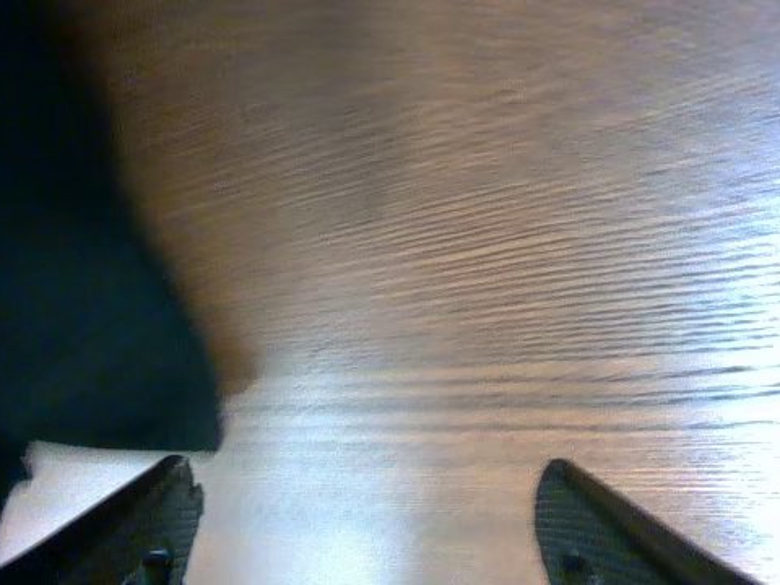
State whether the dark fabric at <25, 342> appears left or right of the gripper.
Left, no doubt.

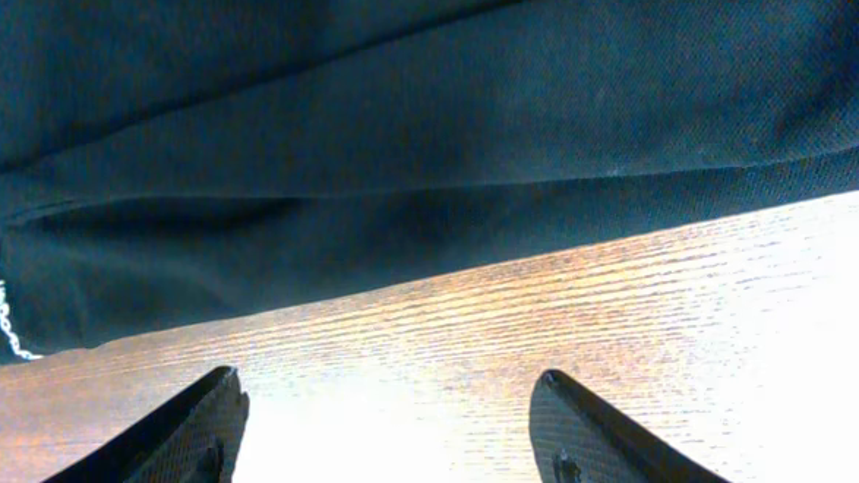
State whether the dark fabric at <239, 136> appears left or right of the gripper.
Left, no doubt.

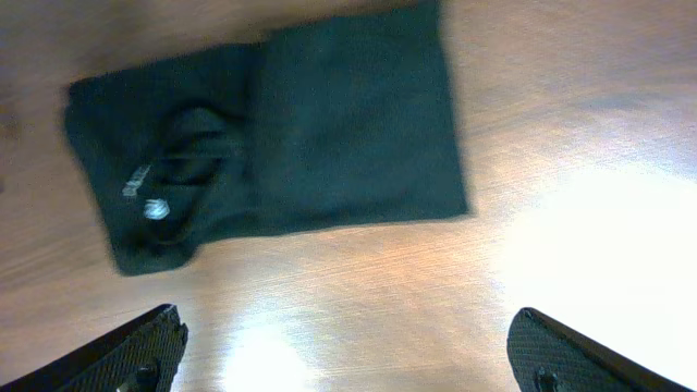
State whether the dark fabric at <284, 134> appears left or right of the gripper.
Left, no doubt.

